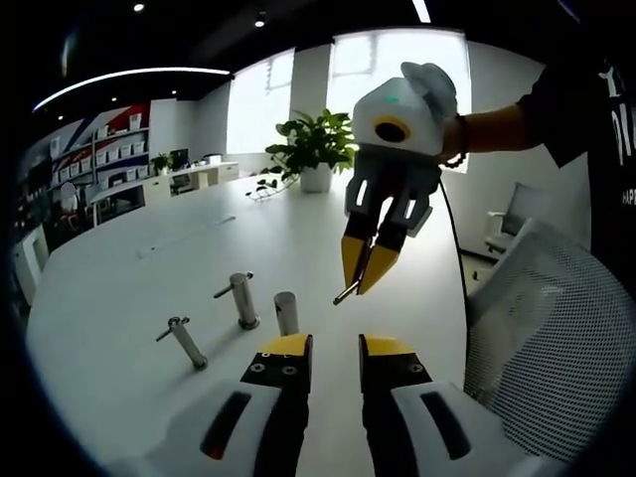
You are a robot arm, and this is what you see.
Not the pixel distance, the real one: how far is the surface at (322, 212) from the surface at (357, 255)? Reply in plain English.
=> The straight-line distance between the surface at (322, 212) and the surface at (357, 255) is 45.6 centimetres.
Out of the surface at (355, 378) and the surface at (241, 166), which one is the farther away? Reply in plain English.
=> For the surface at (355, 378) versus the surface at (241, 166), the deeper object is the surface at (241, 166).
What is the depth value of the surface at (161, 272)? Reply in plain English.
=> The surface at (161, 272) appears at a camera distance of 28.2 centimetres.
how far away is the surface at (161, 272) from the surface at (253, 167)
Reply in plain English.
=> The straight-line distance between the surface at (253, 167) and the surface at (161, 272) is 378.2 centimetres.
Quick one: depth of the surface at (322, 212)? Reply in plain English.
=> The image puts the surface at (322, 212) at a depth of 61.8 centimetres.
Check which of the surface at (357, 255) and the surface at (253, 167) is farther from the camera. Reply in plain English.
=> In this photo, of the surface at (357, 255) and the surface at (253, 167), the more distant one is the surface at (253, 167).
